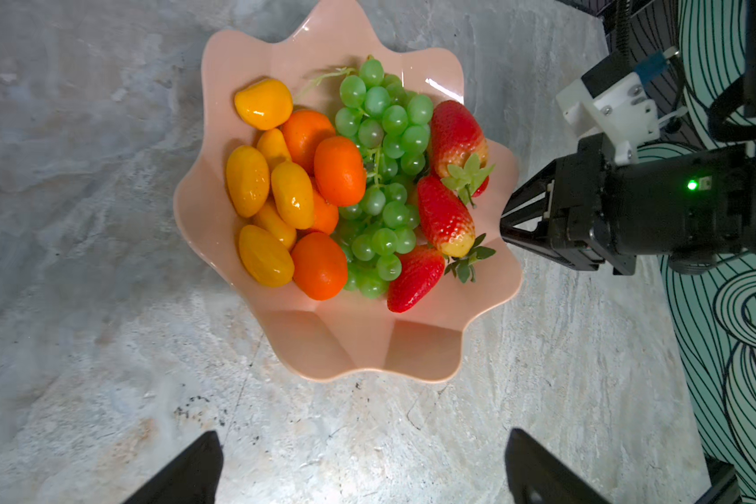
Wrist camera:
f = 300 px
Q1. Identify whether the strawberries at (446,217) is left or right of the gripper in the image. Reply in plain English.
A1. Compared with the jaws, the strawberries at (446,217) is off to the right.

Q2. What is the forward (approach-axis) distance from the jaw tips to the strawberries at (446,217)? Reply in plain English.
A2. To be level with the strawberries at (446,217), the gripper must still advance 14.3 centimetres.

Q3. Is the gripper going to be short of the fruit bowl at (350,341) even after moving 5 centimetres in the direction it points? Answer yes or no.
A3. Yes.

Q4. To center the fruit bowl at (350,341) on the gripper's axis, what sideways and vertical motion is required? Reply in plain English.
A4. The in-plane displacement from the gripper axis to the fruit bowl at (350,341) amounts to 1.0 centimetres to the left and 3.7 centimetres down.

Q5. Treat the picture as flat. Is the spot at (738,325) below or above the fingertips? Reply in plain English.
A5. The spot at (738,325) appears above the fingertips in the picture.

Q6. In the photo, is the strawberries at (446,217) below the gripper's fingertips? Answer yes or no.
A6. No.

